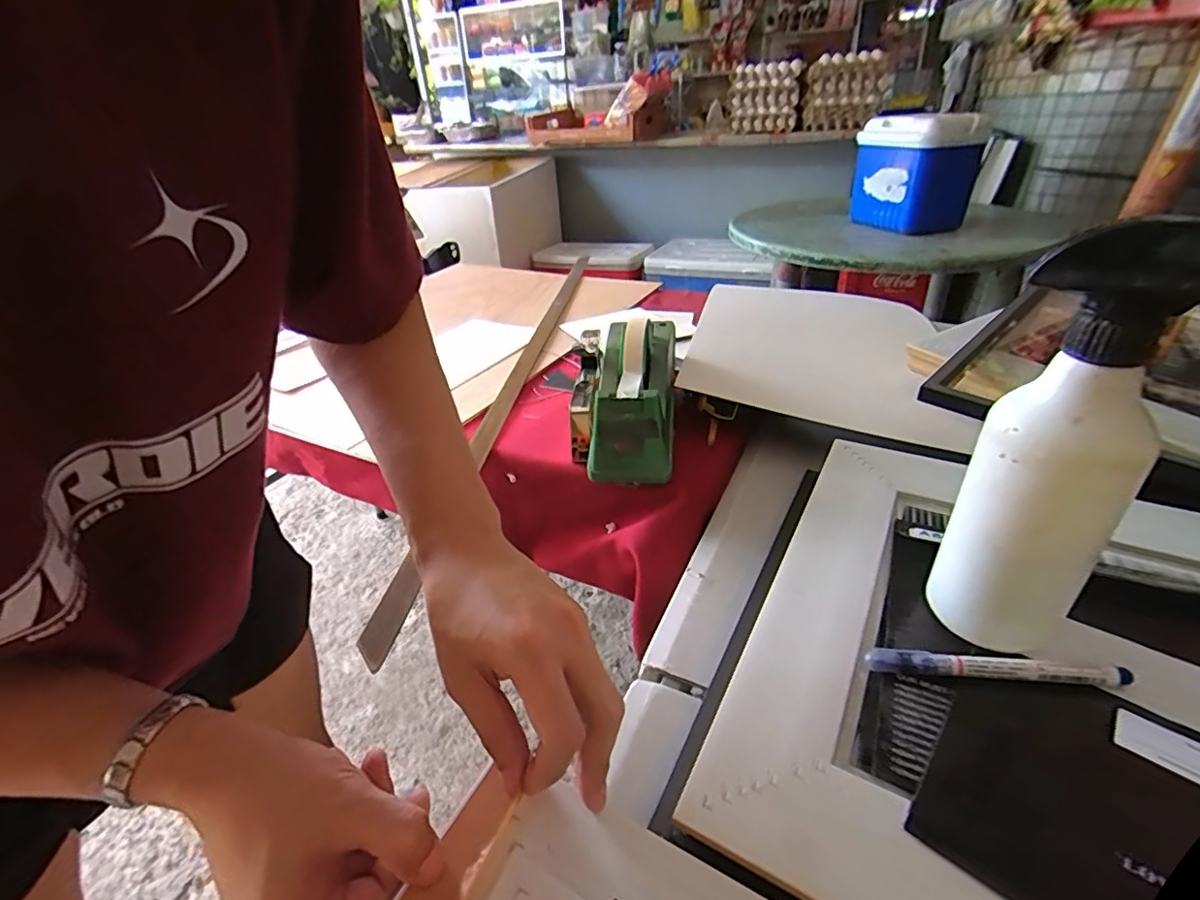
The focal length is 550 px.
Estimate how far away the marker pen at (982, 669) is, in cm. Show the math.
Opposite edges: (865, 659), (1133, 679)
Physical size across the line of sight ≈ 15.3 cm
Apparent size = √((1133 - 865)² + (679 - 659)²) = 269 px
Depth = focal length × physical size / apparent size = 550 × 15.3 / 269 = 31.3 cm
